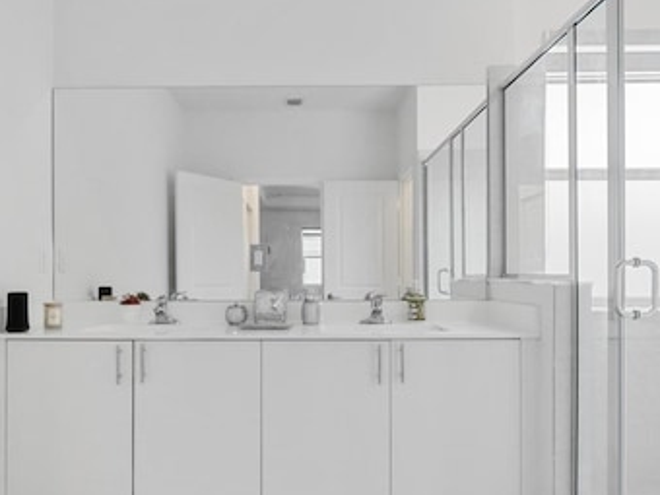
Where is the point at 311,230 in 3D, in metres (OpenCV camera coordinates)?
(-0.08, -0.07, 3.12)

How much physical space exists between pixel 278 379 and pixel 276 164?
3.31ft

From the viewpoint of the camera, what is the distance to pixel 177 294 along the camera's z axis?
312 cm

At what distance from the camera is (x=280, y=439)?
255cm

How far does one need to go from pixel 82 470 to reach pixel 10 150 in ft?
4.04

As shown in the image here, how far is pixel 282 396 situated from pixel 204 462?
366 millimetres

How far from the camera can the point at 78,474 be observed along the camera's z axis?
2530mm

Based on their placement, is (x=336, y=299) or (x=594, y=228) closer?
(x=594, y=228)

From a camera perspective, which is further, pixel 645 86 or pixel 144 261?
pixel 144 261

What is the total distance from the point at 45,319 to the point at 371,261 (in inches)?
54.8

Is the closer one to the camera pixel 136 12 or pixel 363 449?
pixel 363 449

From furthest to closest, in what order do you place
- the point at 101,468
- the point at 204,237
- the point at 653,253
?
the point at 204,237, the point at 101,468, the point at 653,253

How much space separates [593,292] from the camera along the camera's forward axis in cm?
236

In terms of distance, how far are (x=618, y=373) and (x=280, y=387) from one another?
1.12 meters

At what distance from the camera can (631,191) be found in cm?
209

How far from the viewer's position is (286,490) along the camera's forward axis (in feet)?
8.33

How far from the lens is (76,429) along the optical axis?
8.33ft

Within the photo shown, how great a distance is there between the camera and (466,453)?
101 inches

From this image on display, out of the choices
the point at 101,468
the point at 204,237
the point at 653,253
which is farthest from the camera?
the point at 204,237

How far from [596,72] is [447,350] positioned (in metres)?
1.05

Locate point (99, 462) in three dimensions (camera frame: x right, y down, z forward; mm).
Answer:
(-830, 777, 2532)

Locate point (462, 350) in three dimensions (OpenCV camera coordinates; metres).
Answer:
(0.48, 0.37, 2.60)

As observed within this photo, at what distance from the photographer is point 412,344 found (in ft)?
8.49
